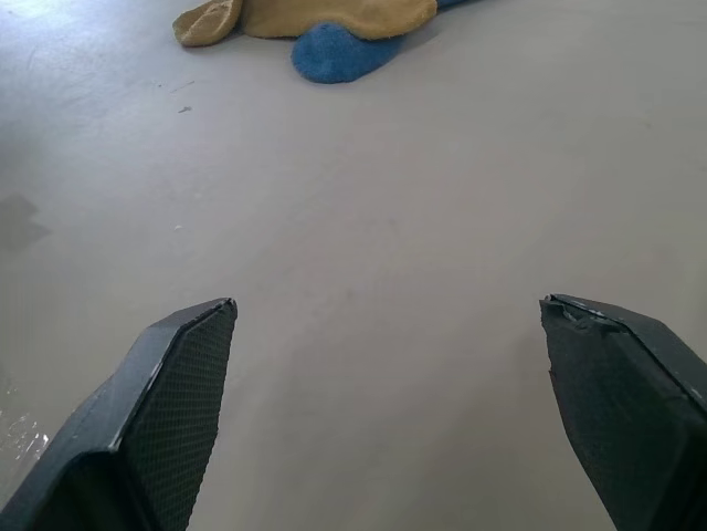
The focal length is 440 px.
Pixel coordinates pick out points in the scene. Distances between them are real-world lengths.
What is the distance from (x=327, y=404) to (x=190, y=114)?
0.755 ft

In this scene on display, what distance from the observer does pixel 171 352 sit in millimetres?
69

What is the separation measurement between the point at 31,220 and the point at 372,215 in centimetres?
19.1

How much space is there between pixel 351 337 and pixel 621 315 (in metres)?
0.090

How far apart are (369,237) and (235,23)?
27.4 cm

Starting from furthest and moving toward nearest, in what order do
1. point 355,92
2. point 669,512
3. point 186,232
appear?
point 355,92, point 186,232, point 669,512

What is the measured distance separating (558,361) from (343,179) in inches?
5.63

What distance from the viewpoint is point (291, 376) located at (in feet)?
0.456

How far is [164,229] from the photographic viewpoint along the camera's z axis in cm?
21.1

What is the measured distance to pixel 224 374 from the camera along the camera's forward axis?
95 millimetres

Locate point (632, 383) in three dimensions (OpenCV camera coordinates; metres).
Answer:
(0.043, 0.018, 0.065)

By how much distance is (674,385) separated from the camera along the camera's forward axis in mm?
60

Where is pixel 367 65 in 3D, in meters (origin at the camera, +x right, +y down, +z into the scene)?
(0.011, -0.128, 0.277)

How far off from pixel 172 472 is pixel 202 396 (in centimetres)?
1.6

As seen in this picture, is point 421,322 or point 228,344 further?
point 421,322

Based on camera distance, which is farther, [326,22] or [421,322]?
[326,22]

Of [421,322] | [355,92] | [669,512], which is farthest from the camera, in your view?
[355,92]

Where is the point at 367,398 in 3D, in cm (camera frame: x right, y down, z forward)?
(0.5, 3.8, 12.5)

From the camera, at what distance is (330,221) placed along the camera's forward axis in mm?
195

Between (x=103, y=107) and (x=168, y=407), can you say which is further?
(x=103, y=107)

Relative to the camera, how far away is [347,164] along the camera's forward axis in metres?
0.219

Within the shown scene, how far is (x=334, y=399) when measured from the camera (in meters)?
0.127

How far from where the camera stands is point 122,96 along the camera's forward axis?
31.4cm
